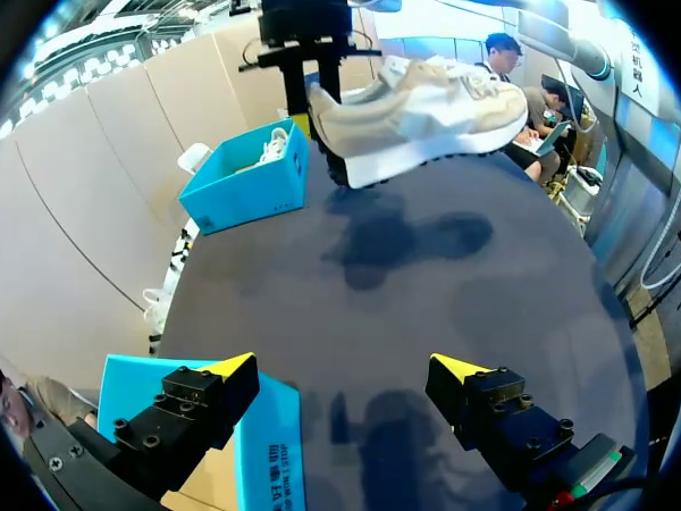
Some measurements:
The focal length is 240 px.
farther item, the point at x=352, y=457 vs the point at x=289, y=257: the point at x=289, y=257
camera range to the point at x=385, y=102: 19.1 centimetres
the point at x=428, y=86 distance to camera: 17.7 centimetres
closest to lens, the point at x=246, y=200 or the point at x=212, y=368: the point at x=212, y=368
the point at x=358, y=118 camera distance: 20.2 centimetres
true distance the point at x=212, y=368 to the point at x=428, y=86: 26.7 centimetres
